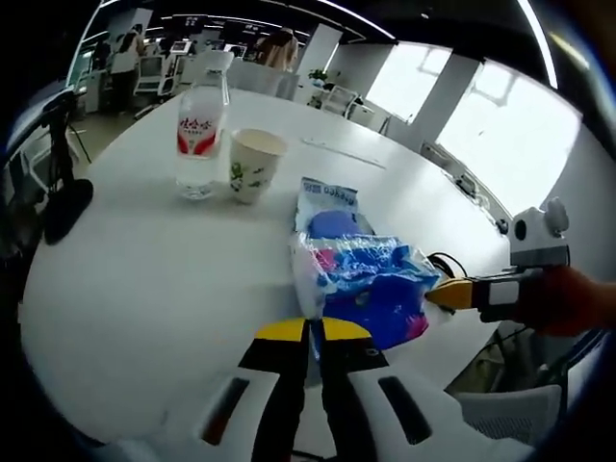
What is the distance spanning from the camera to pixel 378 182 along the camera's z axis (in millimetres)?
490

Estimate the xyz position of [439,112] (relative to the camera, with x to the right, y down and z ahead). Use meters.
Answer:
(1.893, -1.771, 2.265)

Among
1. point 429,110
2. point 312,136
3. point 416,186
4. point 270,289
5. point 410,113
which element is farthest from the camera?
point 410,113

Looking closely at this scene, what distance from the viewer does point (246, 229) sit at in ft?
0.732

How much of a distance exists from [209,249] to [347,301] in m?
0.141

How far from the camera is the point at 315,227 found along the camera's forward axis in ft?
0.834

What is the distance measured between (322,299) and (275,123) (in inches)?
21.47

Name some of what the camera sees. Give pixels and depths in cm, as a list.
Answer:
- blue tissue pack [371,289]: 14.7 cm
- white table [144,260]: 14.3 cm
- red label [199,130]: 16.0 cm

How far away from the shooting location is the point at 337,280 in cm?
13.8

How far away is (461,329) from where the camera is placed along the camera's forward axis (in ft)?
0.767

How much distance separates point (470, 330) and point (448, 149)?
9.470ft

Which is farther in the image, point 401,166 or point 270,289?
point 401,166

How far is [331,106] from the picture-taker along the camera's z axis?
2.908 meters

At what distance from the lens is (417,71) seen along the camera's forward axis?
8.413 ft

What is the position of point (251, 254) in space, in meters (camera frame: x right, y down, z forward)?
(-0.065, 0.026, 0.203)

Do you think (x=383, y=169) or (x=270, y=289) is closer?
(x=270, y=289)

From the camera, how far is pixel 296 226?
9.61 inches

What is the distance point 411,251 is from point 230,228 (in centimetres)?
19.7
